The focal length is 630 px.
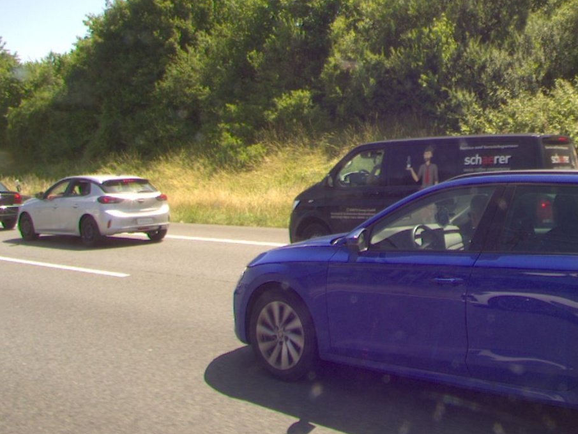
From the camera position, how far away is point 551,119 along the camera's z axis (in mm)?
18189

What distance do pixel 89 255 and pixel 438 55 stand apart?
15.6 metres

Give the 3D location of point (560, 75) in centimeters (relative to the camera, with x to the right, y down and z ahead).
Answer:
(1002, -503, 2165)

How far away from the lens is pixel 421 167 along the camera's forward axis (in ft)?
28.4

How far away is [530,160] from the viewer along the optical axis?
25.1 ft

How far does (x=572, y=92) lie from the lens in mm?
19390

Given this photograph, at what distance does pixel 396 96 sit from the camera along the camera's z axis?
24.8m

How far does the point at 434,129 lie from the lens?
22.7 meters

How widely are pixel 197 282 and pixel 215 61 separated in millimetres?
25510

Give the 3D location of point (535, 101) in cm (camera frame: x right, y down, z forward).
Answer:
(798, -359, 1920)

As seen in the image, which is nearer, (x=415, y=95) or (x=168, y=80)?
(x=415, y=95)

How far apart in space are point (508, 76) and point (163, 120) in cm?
1785

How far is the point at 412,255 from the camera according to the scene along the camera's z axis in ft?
12.6

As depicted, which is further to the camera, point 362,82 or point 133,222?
point 362,82

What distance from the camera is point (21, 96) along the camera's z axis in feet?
147

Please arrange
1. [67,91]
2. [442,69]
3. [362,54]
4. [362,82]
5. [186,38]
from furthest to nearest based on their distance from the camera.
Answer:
[67,91] > [186,38] > [362,54] > [362,82] > [442,69]

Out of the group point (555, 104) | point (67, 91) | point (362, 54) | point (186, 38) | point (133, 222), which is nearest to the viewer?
point (133, 222)

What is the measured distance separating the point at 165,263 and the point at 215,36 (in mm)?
24915

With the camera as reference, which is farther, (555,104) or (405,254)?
(555,104)

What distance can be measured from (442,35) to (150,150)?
654 inches

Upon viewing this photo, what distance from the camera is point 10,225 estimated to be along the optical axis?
19.6 m

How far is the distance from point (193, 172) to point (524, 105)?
1480 centimetres

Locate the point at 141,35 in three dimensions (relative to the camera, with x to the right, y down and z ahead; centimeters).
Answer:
(-754, -916, 3425)
